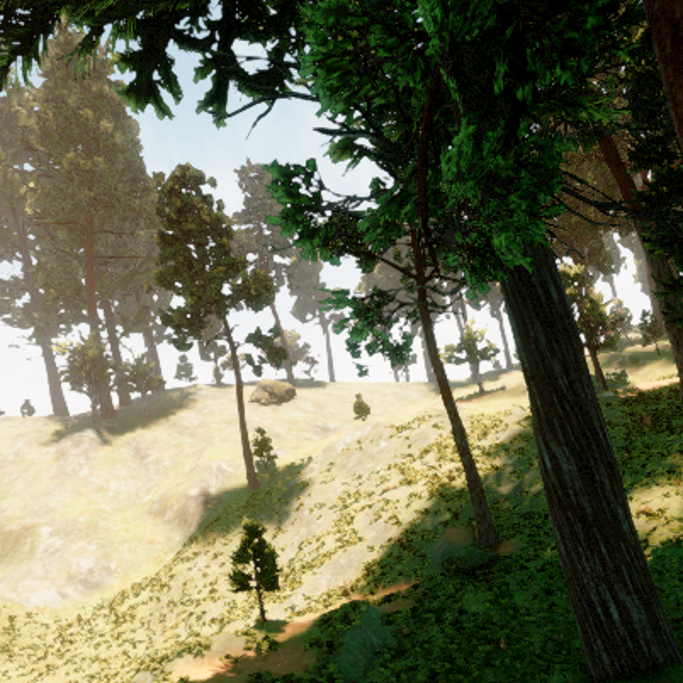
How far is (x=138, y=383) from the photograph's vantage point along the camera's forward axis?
209 feet

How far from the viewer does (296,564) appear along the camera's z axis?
2880 cm

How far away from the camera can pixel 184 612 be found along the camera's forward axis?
95.5 feet

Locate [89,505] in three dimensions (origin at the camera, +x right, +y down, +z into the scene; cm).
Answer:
(-2009, 1352, 4446)

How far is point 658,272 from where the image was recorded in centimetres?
2540

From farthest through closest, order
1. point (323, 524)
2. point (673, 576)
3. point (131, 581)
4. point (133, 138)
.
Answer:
1. point (133, 138)
2. point (131, 581)
3. point (323, 524)
4. point (673, 576)

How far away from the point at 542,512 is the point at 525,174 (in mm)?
18468

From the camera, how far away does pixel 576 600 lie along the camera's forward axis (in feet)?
36.0

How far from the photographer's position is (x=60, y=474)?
4991 cm

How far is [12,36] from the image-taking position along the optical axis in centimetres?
1410

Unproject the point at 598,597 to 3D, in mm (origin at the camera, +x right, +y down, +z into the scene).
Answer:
(5511, 5480, 10552)

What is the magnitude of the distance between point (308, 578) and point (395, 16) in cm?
2343

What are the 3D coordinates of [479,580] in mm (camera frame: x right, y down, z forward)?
(4792, 8265, 17448)

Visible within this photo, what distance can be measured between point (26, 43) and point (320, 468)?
96.2ft

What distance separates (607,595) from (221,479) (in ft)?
121

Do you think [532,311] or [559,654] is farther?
[559,654]

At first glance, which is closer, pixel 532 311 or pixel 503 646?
pixel 532 311

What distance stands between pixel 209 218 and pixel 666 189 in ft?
95.5

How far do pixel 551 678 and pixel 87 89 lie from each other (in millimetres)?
80586

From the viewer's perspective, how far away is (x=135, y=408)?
70.7 m

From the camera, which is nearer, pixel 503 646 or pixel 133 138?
pixel 503 646

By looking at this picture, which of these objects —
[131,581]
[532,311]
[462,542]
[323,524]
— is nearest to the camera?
[532,311]

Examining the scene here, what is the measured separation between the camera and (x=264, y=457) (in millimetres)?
43631
